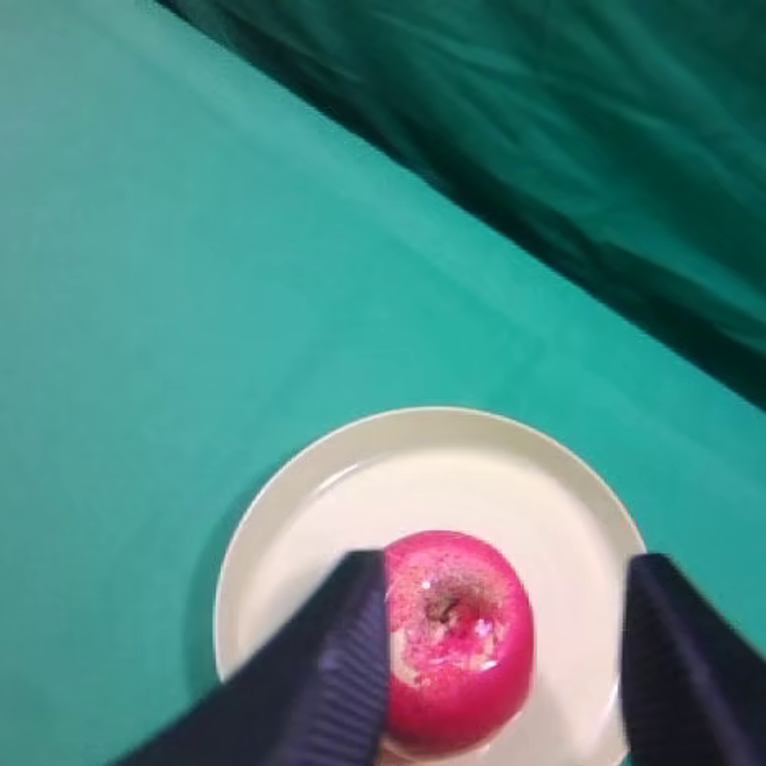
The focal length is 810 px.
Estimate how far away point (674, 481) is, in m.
0.418
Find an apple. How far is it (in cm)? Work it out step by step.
Pixel: (457, 600)
Edges: (459, 534), (459, 748)
Size in the image = 748 - 534 = 214 px
True size ≈ 7.3 cm
Depth = focal length * true size / size in the image = 810 * 7.3 / 214 = 27.6 cm
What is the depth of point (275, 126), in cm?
51.9
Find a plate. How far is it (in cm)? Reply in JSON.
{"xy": [430, 468], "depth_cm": 39.5}
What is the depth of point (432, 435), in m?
0.397
